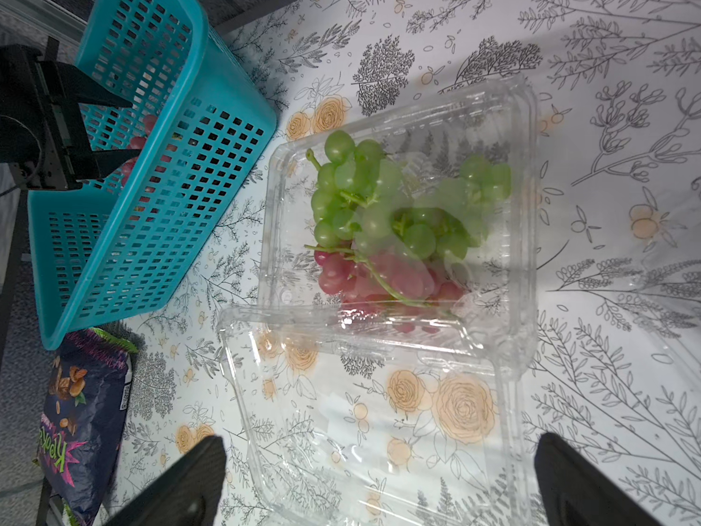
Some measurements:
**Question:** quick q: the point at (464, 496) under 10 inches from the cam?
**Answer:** yes

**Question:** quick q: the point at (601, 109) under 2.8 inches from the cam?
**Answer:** no

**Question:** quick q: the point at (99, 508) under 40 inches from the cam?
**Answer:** yes

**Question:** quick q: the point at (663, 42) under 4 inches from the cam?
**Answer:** no

